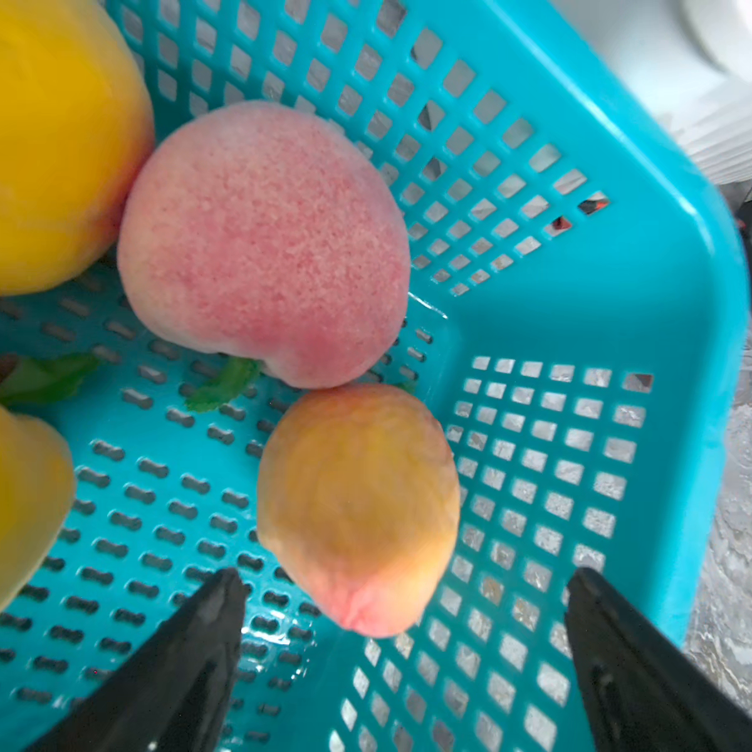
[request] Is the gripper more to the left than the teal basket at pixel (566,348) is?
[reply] Yes.
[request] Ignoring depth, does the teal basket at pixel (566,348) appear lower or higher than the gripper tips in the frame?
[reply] In the frame, the teal basket at pixel (566,348) appears higher than the gripper tips.
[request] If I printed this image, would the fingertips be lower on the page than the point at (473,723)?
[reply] No.
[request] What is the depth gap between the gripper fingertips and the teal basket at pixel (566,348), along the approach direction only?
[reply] I'd say 7.7 centimetres.
